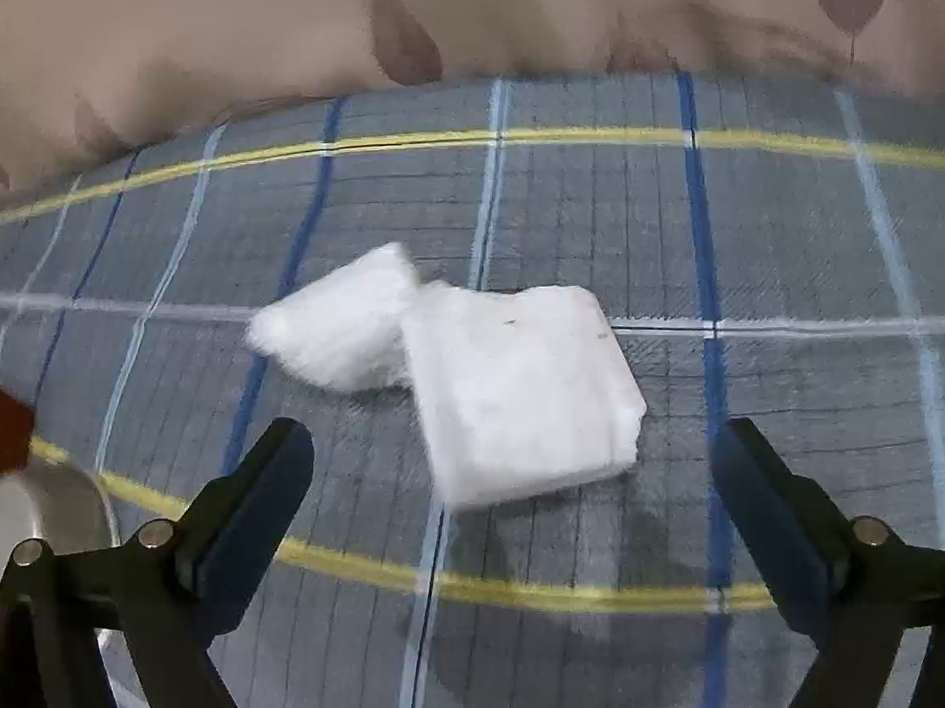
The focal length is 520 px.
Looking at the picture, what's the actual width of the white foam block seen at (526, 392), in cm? 6.9cm.
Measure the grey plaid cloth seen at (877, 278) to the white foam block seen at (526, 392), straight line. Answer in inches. 6.9in.
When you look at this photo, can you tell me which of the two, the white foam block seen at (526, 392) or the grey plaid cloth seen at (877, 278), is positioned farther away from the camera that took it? The grey plaid cloth.
